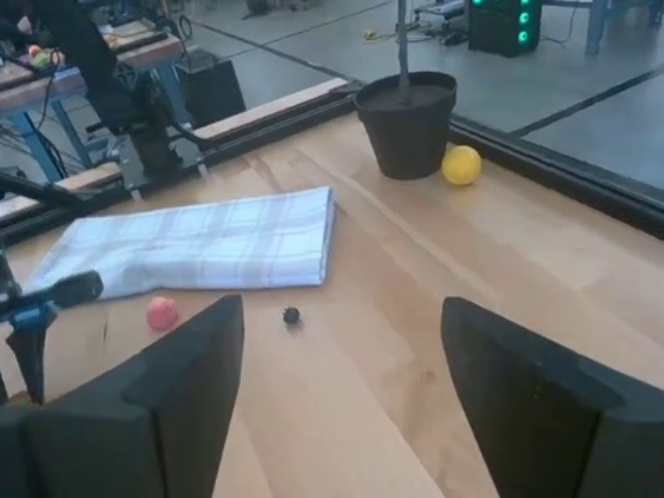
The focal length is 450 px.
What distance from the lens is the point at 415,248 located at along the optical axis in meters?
0.459

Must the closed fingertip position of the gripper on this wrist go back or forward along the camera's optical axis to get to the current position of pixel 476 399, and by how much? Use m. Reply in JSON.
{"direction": "back", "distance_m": 0.018}

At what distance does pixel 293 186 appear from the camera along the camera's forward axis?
61.3 centimetres

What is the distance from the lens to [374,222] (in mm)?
508

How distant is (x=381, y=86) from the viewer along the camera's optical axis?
57.1 centimetres

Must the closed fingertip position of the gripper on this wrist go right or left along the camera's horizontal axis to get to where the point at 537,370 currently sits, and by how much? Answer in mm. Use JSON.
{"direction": "right", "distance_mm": 27}

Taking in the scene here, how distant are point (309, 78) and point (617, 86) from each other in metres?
2.146

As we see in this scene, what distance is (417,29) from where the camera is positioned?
4251 millimetres

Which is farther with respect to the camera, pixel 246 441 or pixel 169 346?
pixel 246 441

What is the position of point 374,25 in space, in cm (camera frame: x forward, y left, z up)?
(449.7, -42.0, 225.0)

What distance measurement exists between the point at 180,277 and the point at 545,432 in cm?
44.4

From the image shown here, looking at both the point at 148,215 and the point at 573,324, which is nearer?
the point at 573,324

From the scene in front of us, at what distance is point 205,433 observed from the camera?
78 mm

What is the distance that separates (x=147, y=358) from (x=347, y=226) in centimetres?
44.5

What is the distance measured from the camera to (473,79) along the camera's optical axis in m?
3.306

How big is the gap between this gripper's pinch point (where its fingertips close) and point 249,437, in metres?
0.250

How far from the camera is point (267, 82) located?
148.25 inches

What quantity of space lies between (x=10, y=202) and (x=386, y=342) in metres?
0.662

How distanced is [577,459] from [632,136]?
2711mm

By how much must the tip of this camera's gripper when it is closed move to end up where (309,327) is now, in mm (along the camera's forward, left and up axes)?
(288, 26, -51)

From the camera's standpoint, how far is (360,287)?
428mm

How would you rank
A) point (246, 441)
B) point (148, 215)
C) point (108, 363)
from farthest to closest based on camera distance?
point (148, 215) → point (108, 363) → point (246, 441)

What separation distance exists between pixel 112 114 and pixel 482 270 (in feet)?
1.672

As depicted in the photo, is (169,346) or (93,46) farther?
(93,46)

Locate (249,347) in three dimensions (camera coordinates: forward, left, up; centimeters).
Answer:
(39.0, 7.3, -8.7)

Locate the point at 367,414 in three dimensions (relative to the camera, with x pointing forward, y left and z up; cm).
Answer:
(31.8, -2.5, -11.7)

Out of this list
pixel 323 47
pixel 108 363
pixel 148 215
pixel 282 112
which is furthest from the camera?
pixel 323 47
